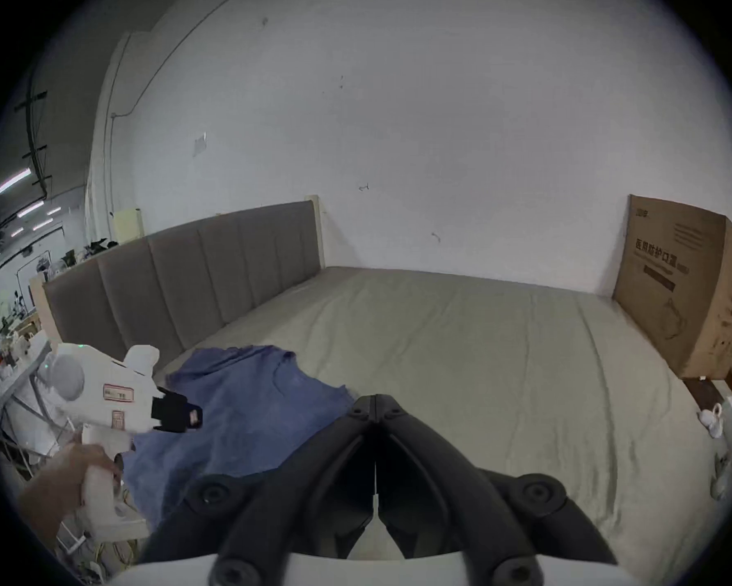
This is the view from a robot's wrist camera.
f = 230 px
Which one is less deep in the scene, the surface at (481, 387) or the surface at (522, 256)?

the surface at (481, 387)

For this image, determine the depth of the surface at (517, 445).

260 millimeters

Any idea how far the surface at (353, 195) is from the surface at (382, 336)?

748 millimeters

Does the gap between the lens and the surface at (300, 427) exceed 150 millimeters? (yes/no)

yes

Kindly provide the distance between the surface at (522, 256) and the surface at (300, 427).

999 millimeters

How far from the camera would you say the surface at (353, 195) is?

1048 millimeters

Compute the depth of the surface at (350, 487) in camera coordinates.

63 millimeters

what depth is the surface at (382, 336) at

578 millimeters

